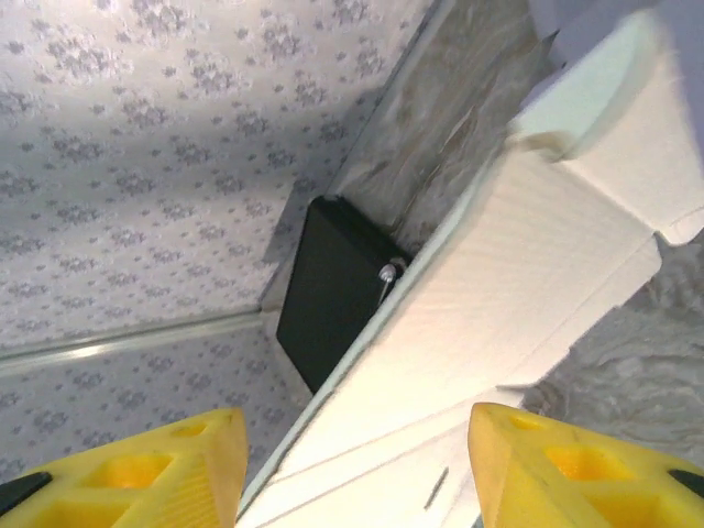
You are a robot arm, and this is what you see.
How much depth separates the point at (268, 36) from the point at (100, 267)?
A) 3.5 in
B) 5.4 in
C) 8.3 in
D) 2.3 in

C

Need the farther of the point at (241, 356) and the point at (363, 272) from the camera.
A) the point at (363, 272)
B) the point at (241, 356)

B

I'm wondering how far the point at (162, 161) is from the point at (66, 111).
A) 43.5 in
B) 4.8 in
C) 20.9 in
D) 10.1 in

B

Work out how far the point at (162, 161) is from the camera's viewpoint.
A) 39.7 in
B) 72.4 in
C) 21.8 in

C

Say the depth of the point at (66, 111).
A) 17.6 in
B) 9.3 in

A

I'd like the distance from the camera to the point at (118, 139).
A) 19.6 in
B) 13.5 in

A

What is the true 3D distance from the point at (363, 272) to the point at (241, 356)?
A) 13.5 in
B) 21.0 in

B

